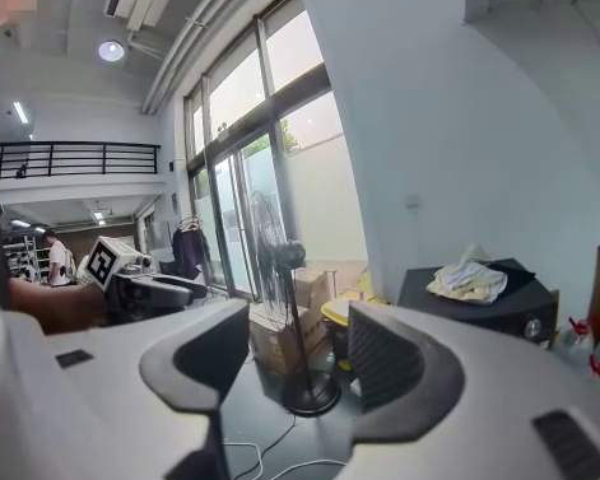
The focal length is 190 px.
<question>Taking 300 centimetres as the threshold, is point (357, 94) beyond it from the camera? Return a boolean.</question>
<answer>False</answer>
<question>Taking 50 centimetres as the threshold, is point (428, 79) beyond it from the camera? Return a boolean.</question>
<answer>True</answer>
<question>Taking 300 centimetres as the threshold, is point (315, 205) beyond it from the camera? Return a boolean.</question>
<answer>False</answer>
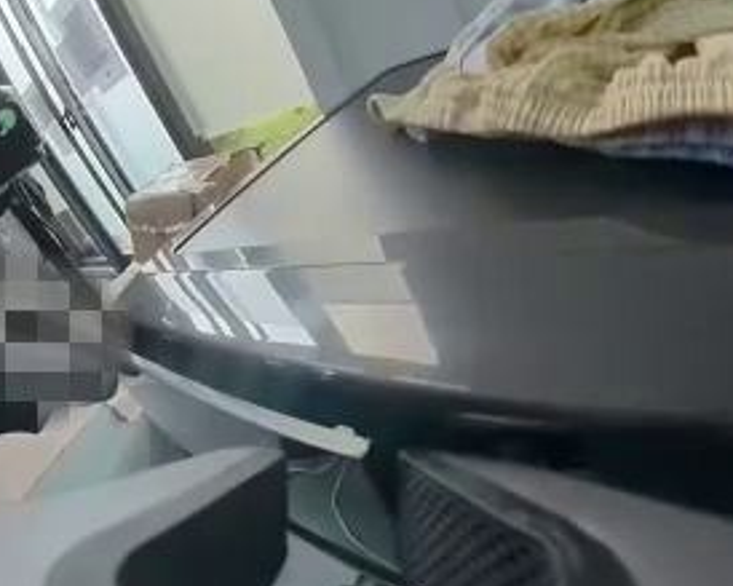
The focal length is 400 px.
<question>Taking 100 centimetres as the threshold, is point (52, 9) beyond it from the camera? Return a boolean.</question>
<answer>True</answer>
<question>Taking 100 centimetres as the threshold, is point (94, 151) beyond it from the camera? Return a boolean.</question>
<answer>True</answer>
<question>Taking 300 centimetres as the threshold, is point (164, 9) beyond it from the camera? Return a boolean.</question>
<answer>False</answer>
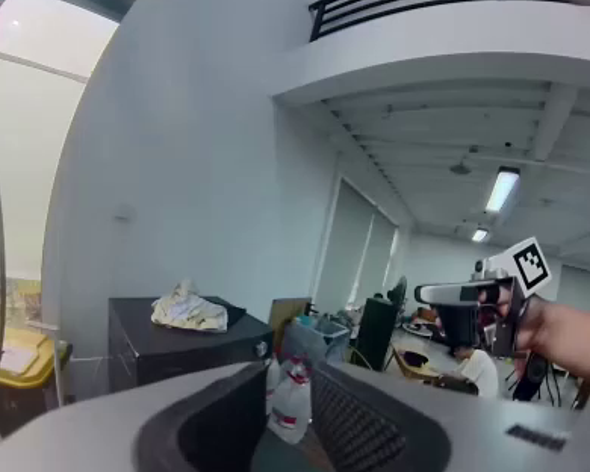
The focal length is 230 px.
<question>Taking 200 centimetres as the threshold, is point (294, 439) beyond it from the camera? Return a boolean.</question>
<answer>False</answer>
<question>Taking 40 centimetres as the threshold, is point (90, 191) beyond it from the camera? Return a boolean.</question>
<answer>True</answer>
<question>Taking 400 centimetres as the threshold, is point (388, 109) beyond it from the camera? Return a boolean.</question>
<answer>False</answer>
